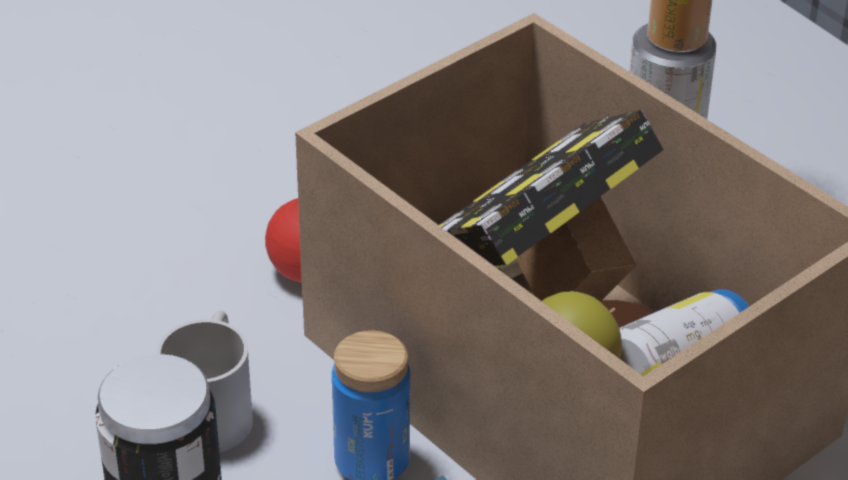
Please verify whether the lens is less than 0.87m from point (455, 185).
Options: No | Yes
No

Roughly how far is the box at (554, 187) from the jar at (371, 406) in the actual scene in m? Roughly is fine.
0.2m

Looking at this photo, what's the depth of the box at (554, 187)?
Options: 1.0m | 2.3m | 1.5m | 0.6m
1.5m

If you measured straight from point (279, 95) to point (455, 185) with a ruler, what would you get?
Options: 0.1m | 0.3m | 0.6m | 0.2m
0.3m

